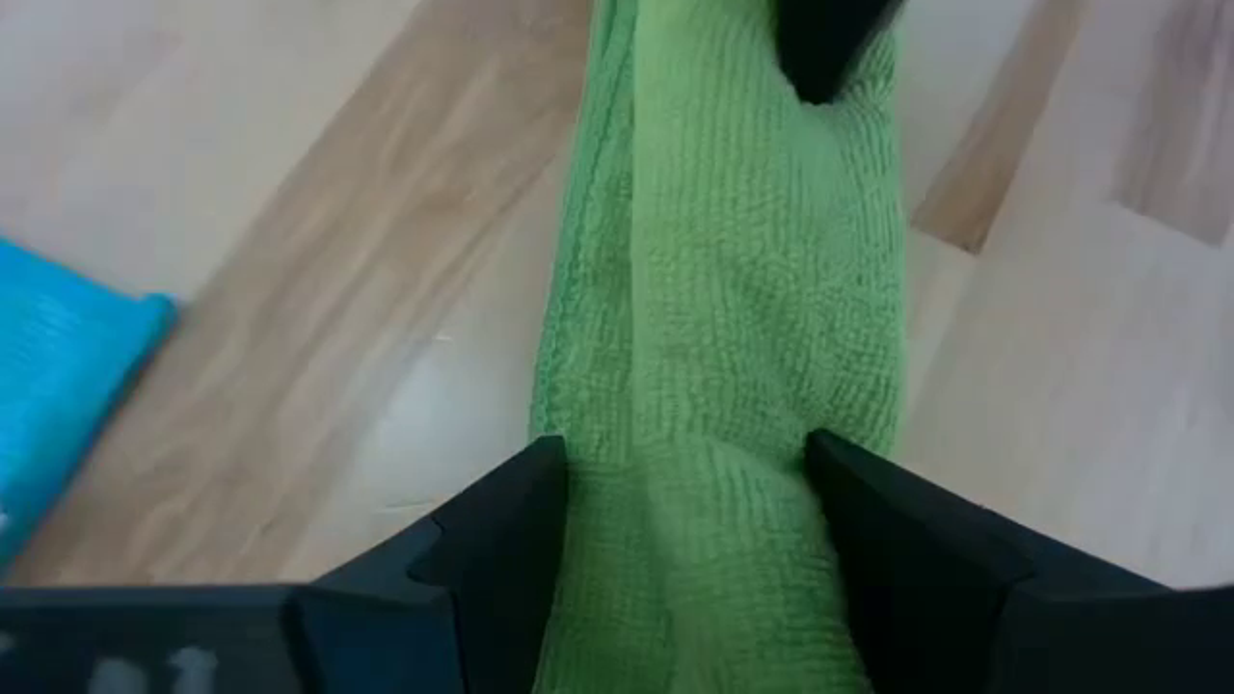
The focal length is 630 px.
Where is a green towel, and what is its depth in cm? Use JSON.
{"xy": [722, 347], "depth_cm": 9.9}
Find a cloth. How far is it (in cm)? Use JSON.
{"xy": [80, 330], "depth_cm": 11.7}
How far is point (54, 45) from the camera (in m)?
0.128
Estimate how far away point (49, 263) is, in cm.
11.9
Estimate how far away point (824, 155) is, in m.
0.111
